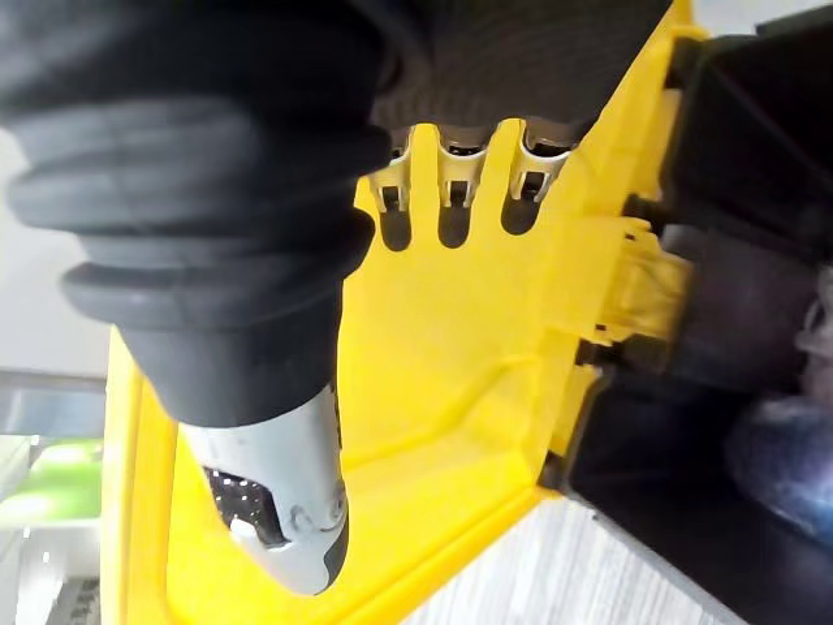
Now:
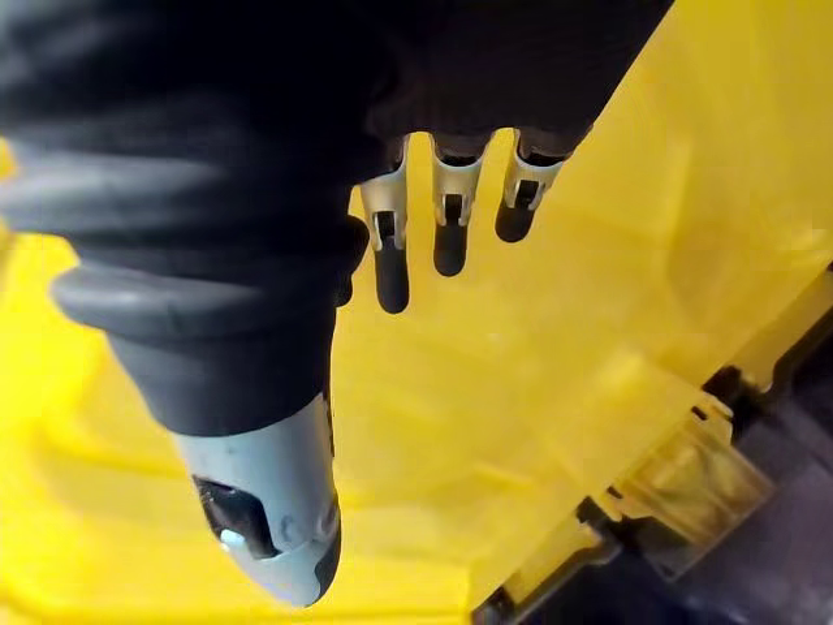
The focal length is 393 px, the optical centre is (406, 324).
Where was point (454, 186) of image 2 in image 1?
moved
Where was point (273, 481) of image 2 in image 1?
on the gripper
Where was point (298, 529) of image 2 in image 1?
on the gripper
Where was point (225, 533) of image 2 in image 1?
on the gripper
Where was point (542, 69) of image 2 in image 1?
on the gripper
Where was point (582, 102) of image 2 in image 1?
on the gripper
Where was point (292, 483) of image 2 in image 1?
on the gripper
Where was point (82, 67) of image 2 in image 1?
on the gripper
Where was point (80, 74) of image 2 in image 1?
on the gripper
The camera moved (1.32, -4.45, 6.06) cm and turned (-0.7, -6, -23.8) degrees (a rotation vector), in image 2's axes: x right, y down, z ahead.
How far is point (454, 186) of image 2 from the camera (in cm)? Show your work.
Match in image 1: it moved, so can't triangulate
Depth ≈ 12.9 cm
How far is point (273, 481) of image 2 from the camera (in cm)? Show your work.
Match in image 1: it moves with the camera, so can't triangulate
Depth ≈ 5.9 cm
